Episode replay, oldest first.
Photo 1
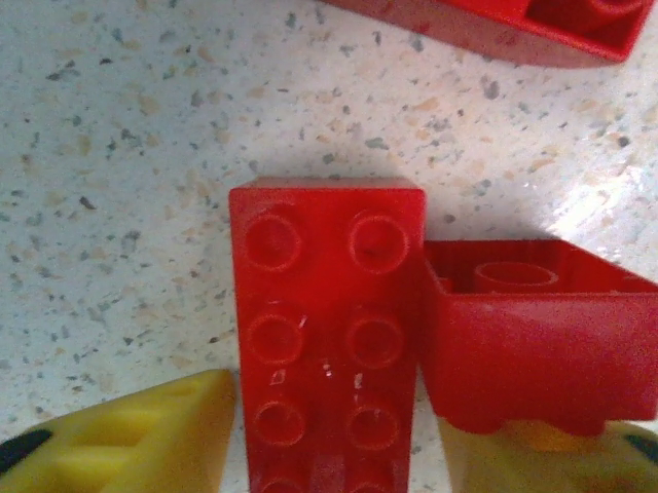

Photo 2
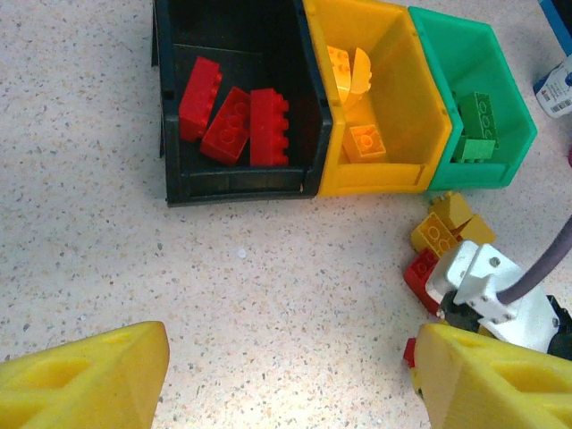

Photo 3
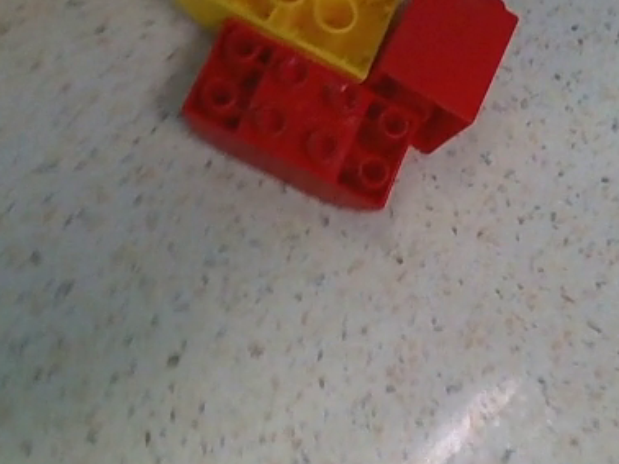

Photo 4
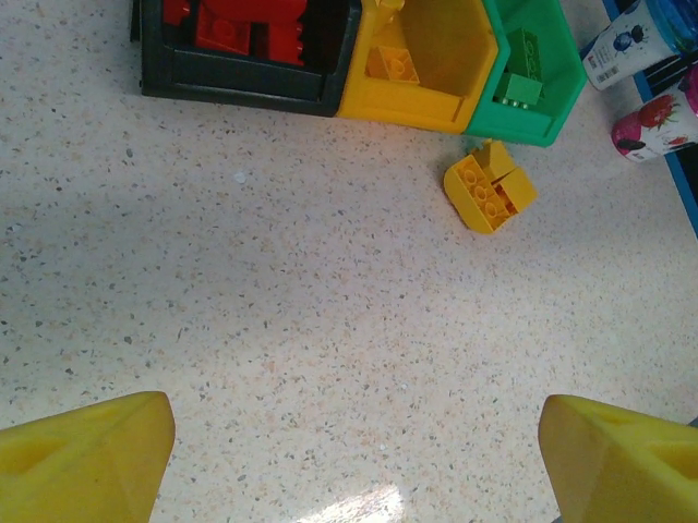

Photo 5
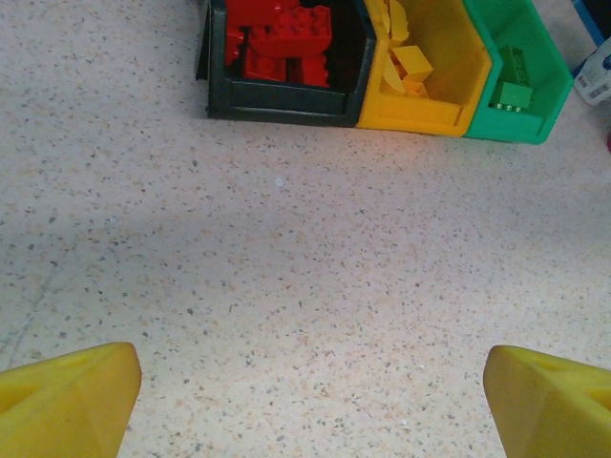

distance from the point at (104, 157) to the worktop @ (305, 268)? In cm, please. 15.4 centimeters.
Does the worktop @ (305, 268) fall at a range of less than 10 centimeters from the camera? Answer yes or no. No.
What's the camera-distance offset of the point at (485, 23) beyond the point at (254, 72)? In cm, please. 13.0 centimeters.
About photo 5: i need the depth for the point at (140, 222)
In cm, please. 23.6 centimeters.
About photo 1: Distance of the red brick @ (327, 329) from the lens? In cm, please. 7.1 centimeters.
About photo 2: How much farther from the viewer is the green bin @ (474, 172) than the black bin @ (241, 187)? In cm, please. 9.0 centimeters.
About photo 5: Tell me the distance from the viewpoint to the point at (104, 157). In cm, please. 24.2 centimeters.
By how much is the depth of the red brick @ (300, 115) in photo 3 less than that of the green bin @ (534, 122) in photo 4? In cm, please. 20.2 centimeters.
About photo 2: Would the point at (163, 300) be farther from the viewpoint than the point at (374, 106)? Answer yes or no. No.
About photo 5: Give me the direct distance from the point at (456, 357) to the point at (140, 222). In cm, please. 25.2 centimeters.
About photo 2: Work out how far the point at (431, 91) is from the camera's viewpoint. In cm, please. 31.6 centimeters.
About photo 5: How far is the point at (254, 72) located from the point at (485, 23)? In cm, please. 30.1 centimeters.
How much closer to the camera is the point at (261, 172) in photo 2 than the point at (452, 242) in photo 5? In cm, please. 6.9 centimeters.
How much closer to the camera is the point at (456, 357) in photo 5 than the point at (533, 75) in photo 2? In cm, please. 25.8 centimeters.
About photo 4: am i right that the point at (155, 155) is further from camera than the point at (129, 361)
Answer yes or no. Yes.
